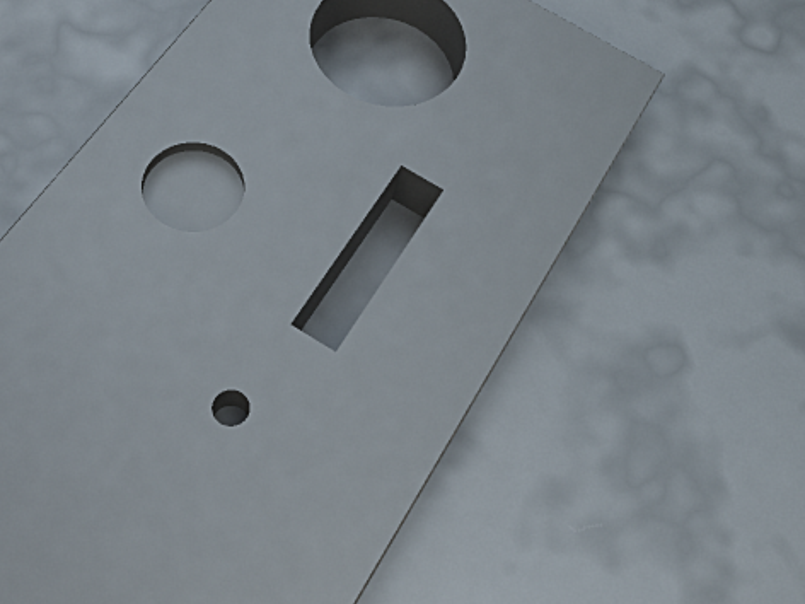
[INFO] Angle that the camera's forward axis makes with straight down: 25 deg
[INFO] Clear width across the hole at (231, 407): 0.008 metres
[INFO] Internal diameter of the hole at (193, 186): 0.023 metres
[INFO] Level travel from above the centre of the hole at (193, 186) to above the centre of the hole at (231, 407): 0.052 metres
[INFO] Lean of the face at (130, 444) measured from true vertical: 90 deg
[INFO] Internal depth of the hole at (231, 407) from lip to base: 0.011 metres
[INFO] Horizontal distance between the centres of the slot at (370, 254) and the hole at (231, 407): 0.046 metres
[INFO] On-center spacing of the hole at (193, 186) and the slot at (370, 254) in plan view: 0.042 metres
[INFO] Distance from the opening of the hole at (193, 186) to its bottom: 0.004 metres
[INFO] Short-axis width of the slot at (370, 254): 0.011 metres
